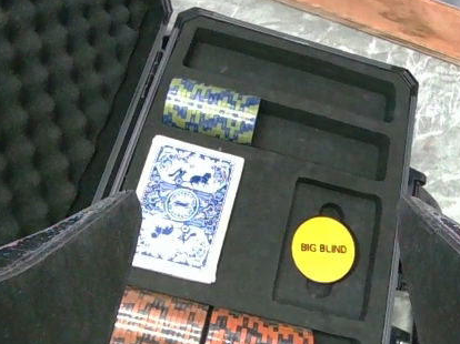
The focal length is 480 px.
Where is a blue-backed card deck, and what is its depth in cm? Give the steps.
Position in the image: (191, 175)
Opposite edges: (166, 273), (197, 147)
Size in pixels = √((197 − 166)² + (273 − 147)²) = 130 px
Physical size ≈ 8.9 cm
Depth = focal length × physical size ÷ size in pixels = 480 × 8.9 ÷ 130 = 32.9 cm
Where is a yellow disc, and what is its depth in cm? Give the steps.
Position in the image: (321, 244)
Opposite edges: (323, 216), (323, 282)
Size in pixels = 282 − 216 = 66 px
Physical size ≈ 4.7 cm
Depth = focal length × physical size ÷ size in pixels = 480 × 4.7 ÷ 66 = 34.2 cm
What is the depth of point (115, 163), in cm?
33.6
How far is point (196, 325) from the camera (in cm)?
28.9
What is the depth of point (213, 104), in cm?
34.6
